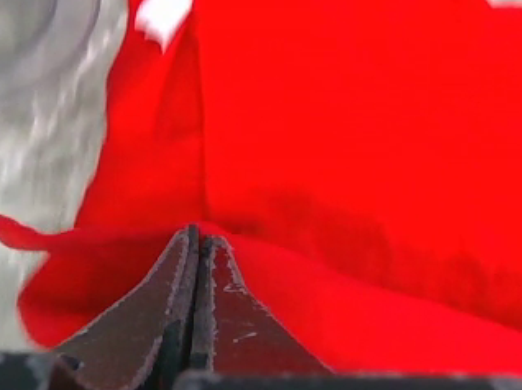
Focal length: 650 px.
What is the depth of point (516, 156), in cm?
36.4
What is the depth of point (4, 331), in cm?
27.7
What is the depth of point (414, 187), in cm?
33.9
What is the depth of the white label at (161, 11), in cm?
29.5
